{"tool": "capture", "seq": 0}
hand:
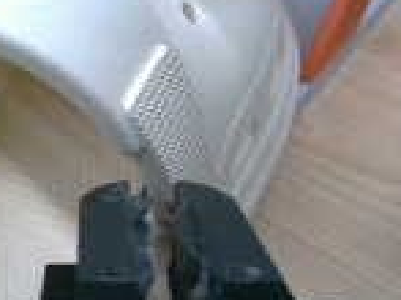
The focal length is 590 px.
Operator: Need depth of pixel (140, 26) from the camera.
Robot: approx. 115 millimeters
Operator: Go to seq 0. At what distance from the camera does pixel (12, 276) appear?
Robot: approx. 175 millimeters
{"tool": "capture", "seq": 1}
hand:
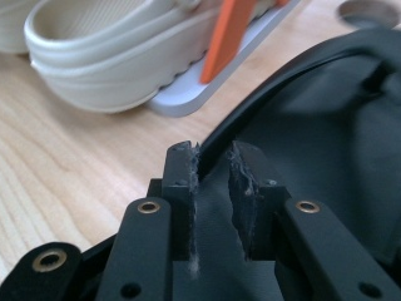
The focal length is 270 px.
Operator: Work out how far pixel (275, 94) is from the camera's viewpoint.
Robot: approx. 173 millimeters
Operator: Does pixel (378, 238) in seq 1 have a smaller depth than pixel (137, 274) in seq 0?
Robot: no
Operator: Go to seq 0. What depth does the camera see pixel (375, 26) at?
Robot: approx. 285 millimeters
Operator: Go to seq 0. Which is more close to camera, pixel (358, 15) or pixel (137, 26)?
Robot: pixel (137, 26)
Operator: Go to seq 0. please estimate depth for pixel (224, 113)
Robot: approx. 172 millimeters
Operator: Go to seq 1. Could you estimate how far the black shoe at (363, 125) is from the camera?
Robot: approx. 168 millimeters
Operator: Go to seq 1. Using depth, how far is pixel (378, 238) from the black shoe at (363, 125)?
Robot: approx. 73 millimeters
